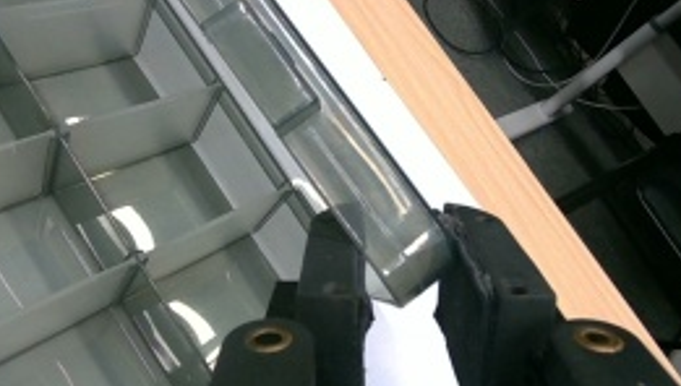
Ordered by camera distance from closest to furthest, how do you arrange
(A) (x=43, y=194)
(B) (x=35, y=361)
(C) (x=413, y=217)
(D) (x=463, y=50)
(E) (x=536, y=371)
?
(E) (x=536, y=371) → (C) (x=413, y=217) → (B) (x=35, y=361) → (A) (x=43, y=194) → (D) (x=463, y=50)

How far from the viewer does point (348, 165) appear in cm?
9.6

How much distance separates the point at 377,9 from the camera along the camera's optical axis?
16.01 inches

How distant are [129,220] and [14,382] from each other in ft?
0.23

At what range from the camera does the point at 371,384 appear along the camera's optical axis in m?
0.24

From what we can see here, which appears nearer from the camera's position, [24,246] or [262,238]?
[24,246]

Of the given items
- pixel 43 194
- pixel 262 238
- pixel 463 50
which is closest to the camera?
pixel 43 194

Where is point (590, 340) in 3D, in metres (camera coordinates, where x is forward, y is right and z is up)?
(0.069, 0.031, -0.018)

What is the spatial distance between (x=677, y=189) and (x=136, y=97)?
96.3 centimetres

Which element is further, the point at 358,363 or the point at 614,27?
the point at 614,27

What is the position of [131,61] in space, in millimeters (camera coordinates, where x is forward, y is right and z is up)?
(257, -93, 59)

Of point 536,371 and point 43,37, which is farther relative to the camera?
point 43,37

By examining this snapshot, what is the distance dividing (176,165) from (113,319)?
0.07 meters

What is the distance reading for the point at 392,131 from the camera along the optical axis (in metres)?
0.32

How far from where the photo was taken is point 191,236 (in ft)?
0.61

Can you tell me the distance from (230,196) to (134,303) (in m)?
0.07

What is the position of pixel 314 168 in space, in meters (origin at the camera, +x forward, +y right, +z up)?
(0.097, -0.004, 0.004)

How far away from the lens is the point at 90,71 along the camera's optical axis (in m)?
0.24

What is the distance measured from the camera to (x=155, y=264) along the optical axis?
185 mm

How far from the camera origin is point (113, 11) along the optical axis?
0.23 metres

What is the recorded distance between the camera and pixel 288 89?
98 mm

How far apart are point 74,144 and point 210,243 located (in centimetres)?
5.7

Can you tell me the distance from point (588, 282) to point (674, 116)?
1.24 m
